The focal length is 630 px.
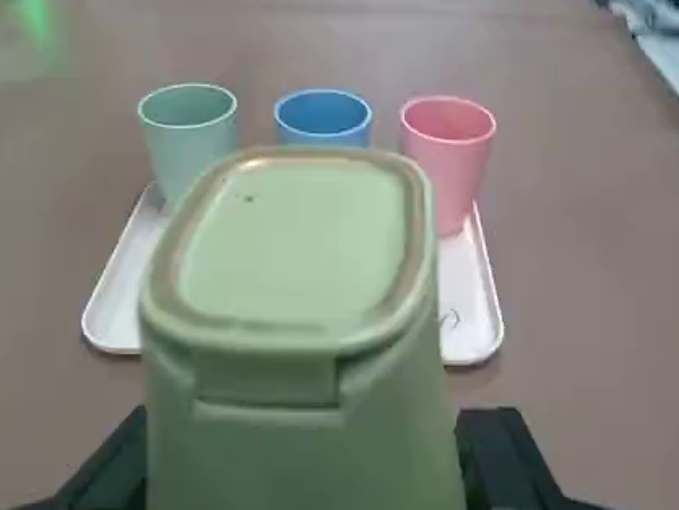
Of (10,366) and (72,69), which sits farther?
(72,69)

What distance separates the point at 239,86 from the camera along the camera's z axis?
0.773 m

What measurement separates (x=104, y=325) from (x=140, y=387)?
6.6 cm

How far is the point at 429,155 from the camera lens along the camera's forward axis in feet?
1.601

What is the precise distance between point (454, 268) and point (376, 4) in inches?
25.99

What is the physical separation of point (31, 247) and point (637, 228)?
1.755 feet

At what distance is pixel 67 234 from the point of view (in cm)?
54.9

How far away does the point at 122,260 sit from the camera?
521 mm

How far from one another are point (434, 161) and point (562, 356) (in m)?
0.175

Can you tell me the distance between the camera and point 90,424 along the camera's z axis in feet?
1.333

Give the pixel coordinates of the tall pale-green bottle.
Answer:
[301,462]

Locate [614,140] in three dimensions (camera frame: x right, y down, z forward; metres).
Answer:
(0.314, -0.131, 0.695)

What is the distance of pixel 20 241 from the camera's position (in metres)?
0.543

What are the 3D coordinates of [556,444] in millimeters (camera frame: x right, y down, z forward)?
(138, 120, 397)

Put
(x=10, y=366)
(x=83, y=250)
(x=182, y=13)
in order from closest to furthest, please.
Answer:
(x=10, y=366) < (x=83, y=250) < (x=182, y=13)

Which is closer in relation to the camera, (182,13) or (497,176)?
(497,176)

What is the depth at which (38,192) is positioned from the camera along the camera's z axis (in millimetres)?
597

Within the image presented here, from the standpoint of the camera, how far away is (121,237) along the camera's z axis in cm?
53.2
